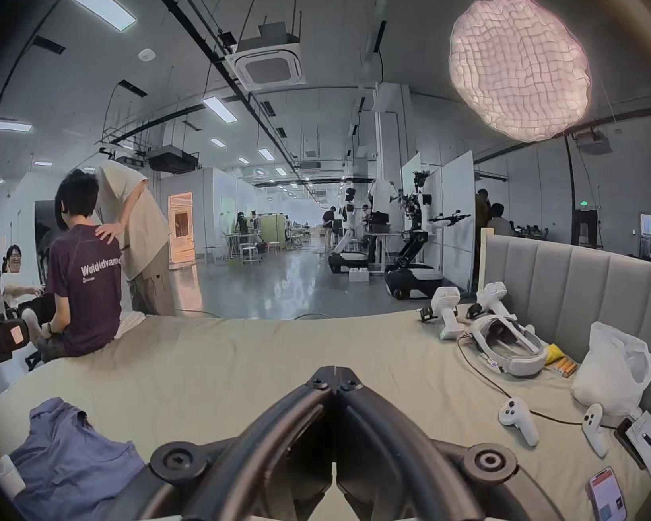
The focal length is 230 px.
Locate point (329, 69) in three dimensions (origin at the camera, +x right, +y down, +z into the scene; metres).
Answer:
(0.025, -4.672, 4.272)

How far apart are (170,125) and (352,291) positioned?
7.165m

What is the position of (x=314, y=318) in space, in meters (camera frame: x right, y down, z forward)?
(-0.108, 0.568, 2.164)

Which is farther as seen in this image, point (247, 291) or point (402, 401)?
point (247, 291)

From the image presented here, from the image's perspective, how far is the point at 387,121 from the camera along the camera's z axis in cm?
531.4

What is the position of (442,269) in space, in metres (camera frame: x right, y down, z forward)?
(1.824, 0.132, 3.221)

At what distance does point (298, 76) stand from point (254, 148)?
4.665 meters

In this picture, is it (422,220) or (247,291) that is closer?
(422,220)

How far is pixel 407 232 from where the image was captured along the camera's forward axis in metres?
2.622

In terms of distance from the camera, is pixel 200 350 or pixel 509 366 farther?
pixel 200 350

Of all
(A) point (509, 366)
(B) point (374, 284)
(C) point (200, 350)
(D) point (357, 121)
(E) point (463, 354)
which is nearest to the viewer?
(A) point (509, 366)

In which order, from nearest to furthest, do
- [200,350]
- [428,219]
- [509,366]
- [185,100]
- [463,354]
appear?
[509,366], [463,354], [200,350], [428,219], [185,100]

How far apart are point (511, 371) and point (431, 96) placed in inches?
295.65

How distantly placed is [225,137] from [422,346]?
309.97 inches

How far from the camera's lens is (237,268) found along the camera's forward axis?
5.076 m

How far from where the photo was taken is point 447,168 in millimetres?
2795

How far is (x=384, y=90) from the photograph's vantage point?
3.415 meters

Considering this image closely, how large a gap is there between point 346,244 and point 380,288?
128.0 cm

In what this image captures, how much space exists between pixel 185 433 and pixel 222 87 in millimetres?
5428

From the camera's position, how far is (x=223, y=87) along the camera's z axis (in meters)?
3.517

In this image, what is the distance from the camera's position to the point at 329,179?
23.235ft

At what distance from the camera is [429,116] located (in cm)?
559.2

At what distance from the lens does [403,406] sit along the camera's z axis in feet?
1.381
